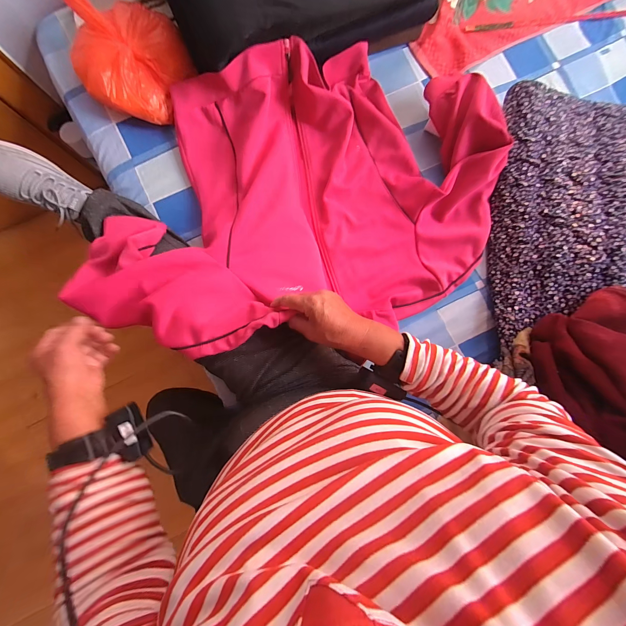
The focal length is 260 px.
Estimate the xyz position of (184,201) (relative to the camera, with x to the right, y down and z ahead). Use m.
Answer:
(-0.274, -0.238, 0.564)

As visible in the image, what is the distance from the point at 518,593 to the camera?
138mm

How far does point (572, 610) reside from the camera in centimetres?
12.9

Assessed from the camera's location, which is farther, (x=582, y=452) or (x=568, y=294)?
(x=568, y=294)

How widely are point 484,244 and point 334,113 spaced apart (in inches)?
16.67

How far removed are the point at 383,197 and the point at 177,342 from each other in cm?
50.7

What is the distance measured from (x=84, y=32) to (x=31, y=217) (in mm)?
742

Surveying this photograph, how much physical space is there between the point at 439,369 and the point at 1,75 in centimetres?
112.7

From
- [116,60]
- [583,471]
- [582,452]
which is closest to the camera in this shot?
[583,471]

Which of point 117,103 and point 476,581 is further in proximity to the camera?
point 117,103

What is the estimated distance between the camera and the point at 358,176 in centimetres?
58.7

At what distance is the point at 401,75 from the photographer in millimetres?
627

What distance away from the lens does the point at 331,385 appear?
16.05 inches

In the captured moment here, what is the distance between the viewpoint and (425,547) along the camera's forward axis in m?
0.166

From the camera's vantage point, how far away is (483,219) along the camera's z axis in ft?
1.887

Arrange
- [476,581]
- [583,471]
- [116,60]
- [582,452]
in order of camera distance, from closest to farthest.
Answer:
[476,581] < [583,471] < [582,452] < [116,60]

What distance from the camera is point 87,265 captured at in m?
0.449

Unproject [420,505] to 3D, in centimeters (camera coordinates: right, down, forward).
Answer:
(7.6, 13.6, 18.7)

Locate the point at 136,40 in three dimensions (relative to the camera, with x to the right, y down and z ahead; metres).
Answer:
(-0.334, -0.515, 0.498)

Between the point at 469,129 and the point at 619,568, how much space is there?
2.176 feet

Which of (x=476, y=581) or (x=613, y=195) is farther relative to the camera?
(x=613, y=195)

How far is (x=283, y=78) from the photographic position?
1.793 feet

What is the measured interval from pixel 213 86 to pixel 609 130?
0.829 m
